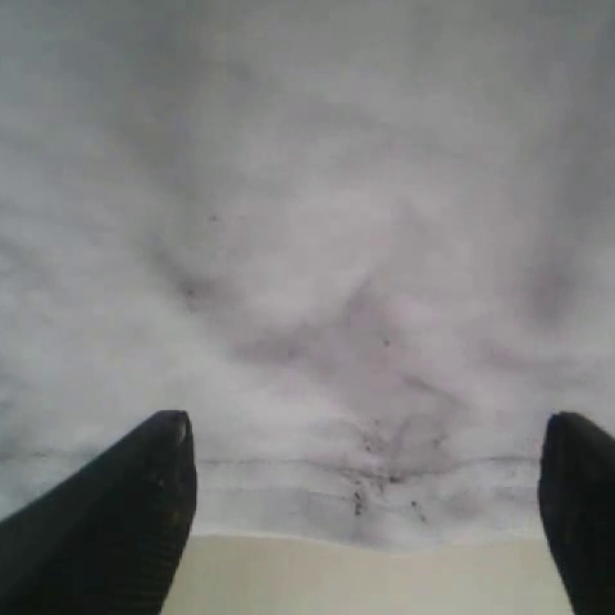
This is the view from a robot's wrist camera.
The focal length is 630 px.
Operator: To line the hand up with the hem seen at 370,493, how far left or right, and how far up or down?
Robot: Right 1 millimeter, down 32 millimeters.
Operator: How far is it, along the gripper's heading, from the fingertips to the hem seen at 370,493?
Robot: 28 millimeters.
